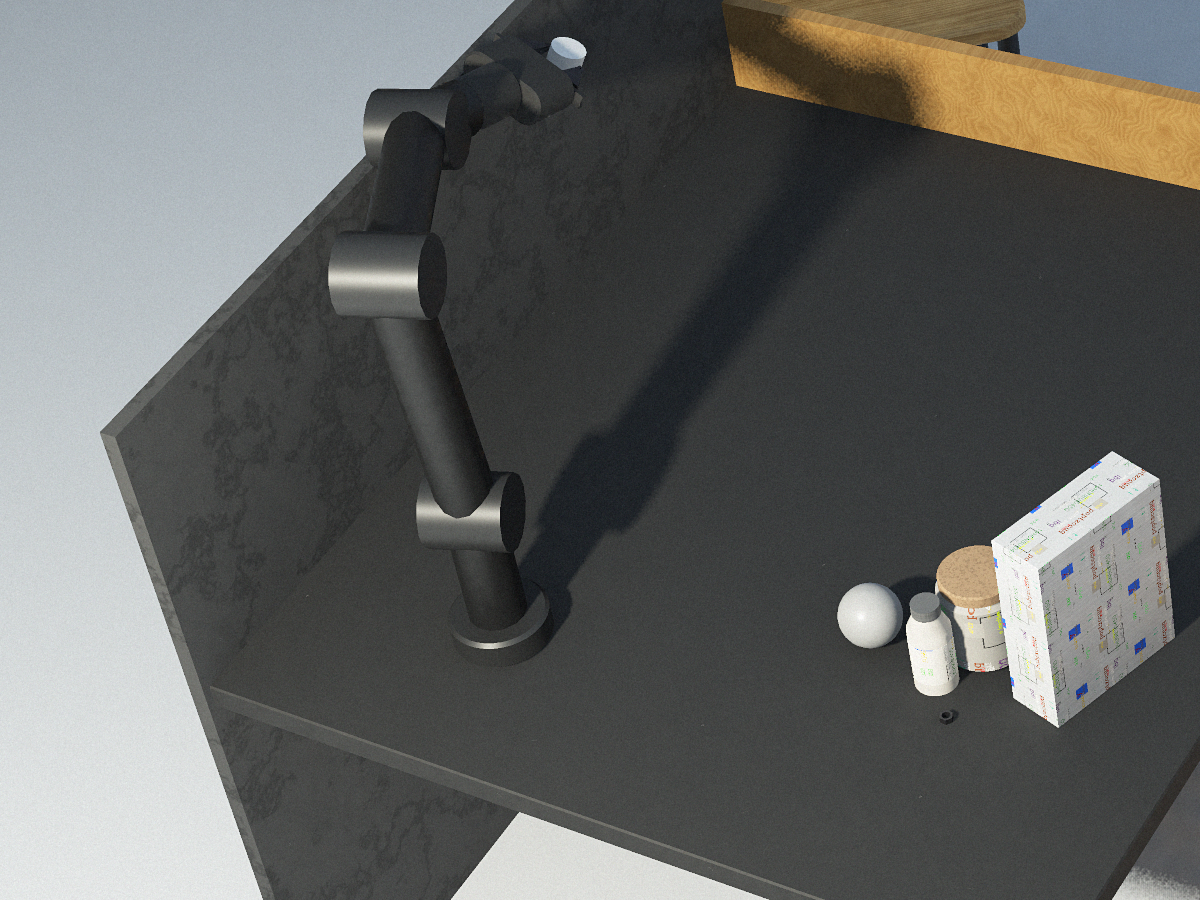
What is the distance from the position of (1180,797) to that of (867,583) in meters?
0.780

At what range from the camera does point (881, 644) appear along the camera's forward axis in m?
3.745

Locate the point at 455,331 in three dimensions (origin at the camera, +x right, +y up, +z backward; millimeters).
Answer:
(-162, 133, -4134)

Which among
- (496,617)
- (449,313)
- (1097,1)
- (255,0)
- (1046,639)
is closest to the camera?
(1046,639)

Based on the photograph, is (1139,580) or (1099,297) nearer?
(1139,580)

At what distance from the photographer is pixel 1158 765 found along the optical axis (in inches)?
141.03

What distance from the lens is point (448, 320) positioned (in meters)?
4.117

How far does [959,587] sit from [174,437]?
80.6cm

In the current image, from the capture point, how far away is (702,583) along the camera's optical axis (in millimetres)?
3885

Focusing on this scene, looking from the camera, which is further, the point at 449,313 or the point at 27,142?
the point at 27,142

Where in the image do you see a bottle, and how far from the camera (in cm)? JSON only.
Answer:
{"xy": [931, 646], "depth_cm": 365.7}

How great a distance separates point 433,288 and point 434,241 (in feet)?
0.146

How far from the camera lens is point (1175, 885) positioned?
425.5 centimetres

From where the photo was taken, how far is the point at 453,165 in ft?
12.470

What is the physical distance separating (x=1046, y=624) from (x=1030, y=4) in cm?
222.7

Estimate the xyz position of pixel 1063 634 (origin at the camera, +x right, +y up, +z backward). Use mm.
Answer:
(449, -179, -3575)

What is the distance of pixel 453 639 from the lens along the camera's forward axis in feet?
12.646

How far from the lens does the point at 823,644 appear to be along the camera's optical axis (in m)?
3.786

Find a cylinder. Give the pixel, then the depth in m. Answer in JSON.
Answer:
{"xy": [566, 53], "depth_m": 3.986}
